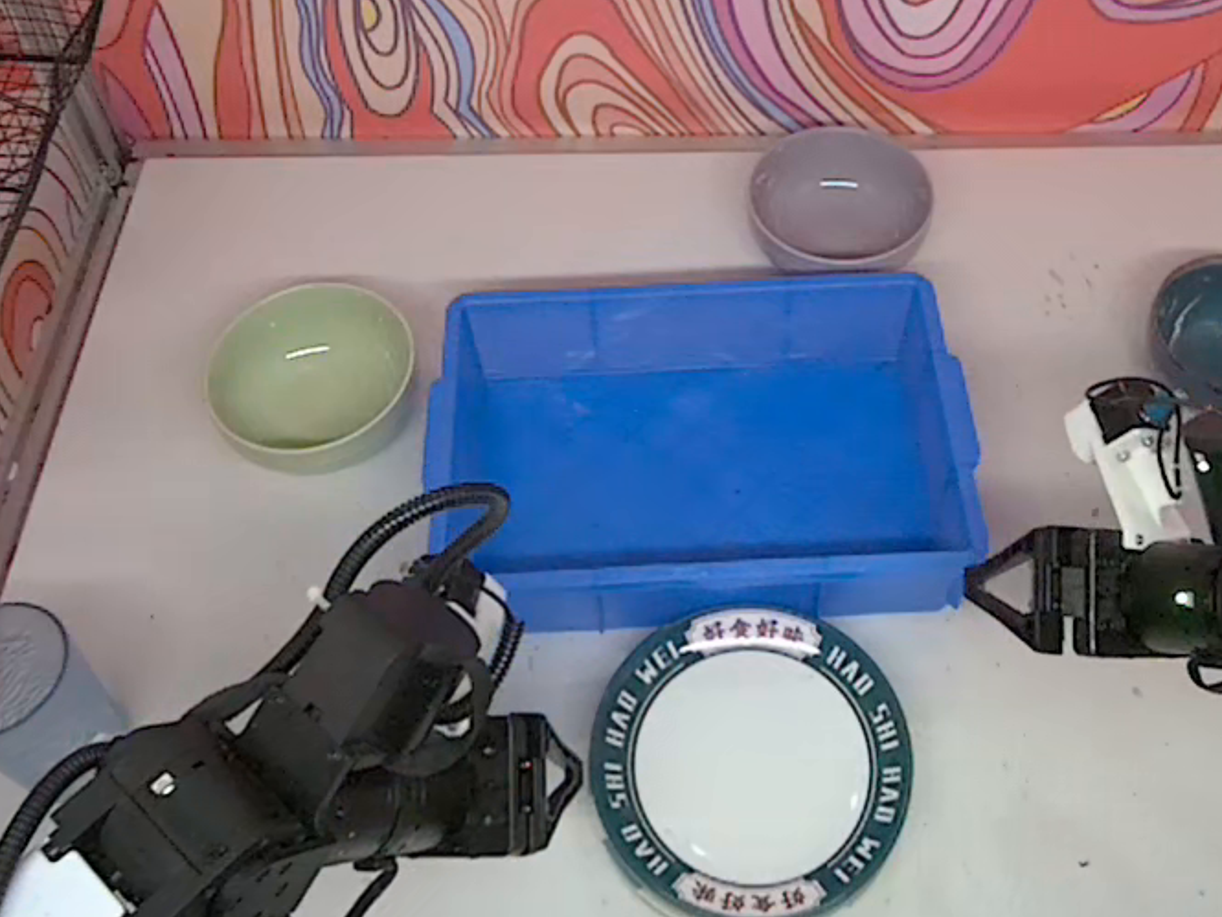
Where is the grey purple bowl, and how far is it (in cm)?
(846, 199), 115.8 cm
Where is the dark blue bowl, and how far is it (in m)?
(1219, 318), 1.075 m
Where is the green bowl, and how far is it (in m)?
(302, 375), 1.053 m
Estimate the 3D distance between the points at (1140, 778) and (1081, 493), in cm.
21.0
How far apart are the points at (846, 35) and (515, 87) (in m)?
0.304
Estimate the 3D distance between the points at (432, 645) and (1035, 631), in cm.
32.5
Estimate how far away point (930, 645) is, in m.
0.938
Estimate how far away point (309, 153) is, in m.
1.278
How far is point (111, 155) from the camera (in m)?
1.245
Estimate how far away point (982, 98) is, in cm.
125.5
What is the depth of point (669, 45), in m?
1.211
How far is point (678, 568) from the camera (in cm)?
85.8
